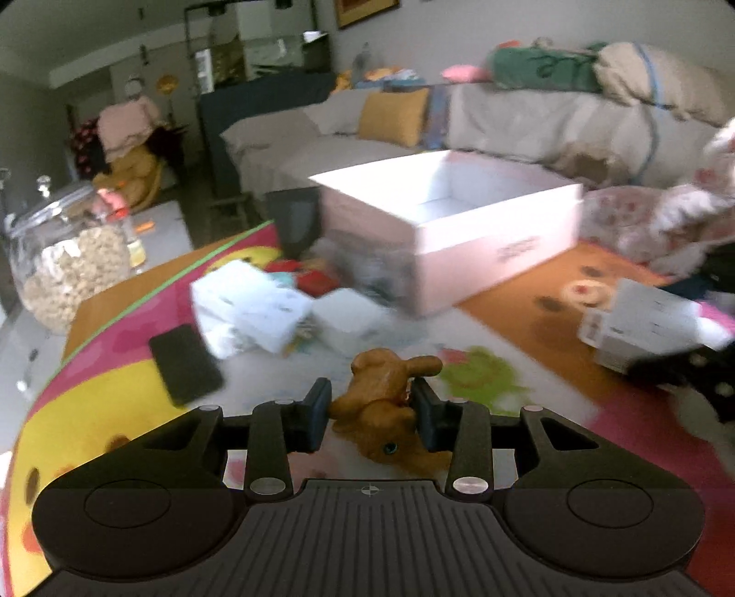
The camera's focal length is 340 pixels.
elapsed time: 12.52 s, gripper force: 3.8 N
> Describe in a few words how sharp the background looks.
Soft and somewhat blurry
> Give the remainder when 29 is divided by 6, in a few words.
The remainder is 5
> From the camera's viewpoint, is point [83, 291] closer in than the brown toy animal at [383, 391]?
nope
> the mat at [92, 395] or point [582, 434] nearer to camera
point [582, 434]
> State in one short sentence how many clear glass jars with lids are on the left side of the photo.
There is one clear glass jar.
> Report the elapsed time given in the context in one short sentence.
The elapsed time is 12.52 s.
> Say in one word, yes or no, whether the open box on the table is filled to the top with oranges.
No
